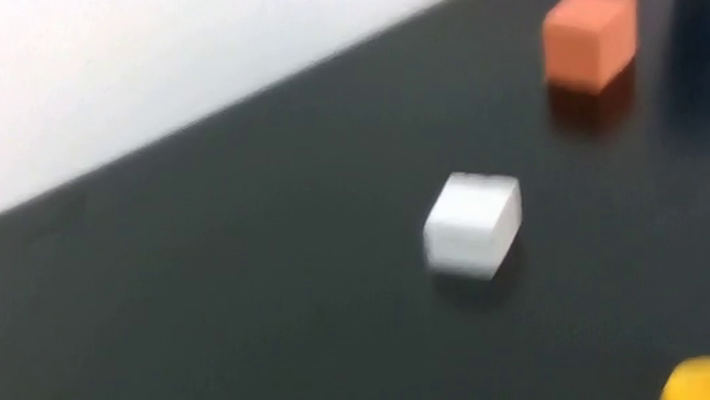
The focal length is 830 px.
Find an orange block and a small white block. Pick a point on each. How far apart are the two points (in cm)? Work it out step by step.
Orange block: at (589, 35), depth ~ 46.9 cm
Small white block: at (471, 224), depth ~ 39.6 cm
Offset across the image ~ 13.9 cm
Depth offset = 46.9 - 39.6 = 7.3 cm
Straight-line distance = sqrt(offset across the image**2 + depth offset**2) = sqrt(13.9**2 + 7.3**2) = 15.7 cm
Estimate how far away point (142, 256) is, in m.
0.499
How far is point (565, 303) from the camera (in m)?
0.379
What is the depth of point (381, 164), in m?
0.495
